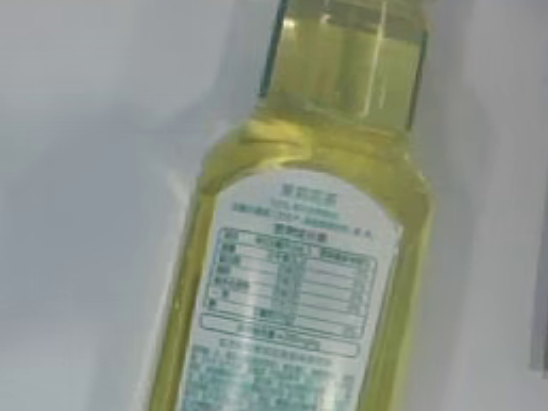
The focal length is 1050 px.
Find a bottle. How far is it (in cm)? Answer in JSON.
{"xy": [308, 222], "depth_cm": 24.4}
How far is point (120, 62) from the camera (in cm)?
30.6
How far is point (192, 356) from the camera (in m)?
0.24
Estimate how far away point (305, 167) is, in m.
0.25
